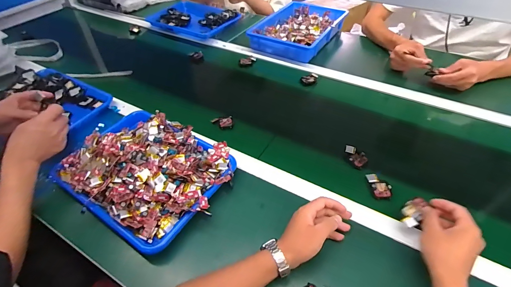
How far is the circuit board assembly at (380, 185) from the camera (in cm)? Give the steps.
Opposite edges: (374, 173), (386, 199)
Actual size ≈ 5.8 cm
Size in the image = √((386 − 374)² + (199 − 173)²) = 29 px
Focal length ≈ 280 px
Distance from the camera = focal length × actual size / size in the image = 280 × 5.8 / 29 = 56.0 cm
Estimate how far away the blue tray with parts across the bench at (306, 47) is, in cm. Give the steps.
Opposite edges: (246, 35), (347, 12)
Actual size ≈ 38.9 cm
Size in the image = √((347 − 246)² + (35 − 12)²) = 104 px
Distance from the camera = focal length × actual size / size in the image = 280 × 38.9 / 104 = 104.7 cm
